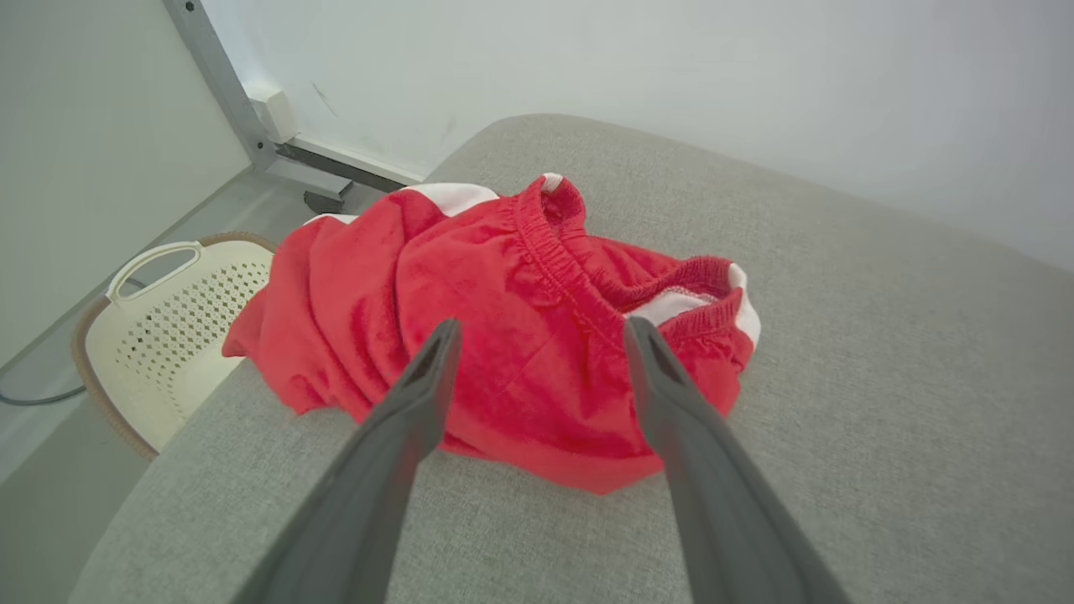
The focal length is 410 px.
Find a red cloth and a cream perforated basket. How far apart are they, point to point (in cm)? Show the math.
Red cloth: pixel (352, 319), depth ≈ 19.2 cm
Cream perforated basket: pixel (169, 327), depth ≈ 53.2 cm
Offset across the image ≈ 41.4 cm
Depth offset = 53.2 − 19.2 = 34.0 cm
Distance = √(offset across the image² + depth offset²) = √(41.4² + 34.0²) = 53.6 cm
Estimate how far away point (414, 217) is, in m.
0.242
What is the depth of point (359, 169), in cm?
75.2
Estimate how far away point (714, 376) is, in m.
0.193
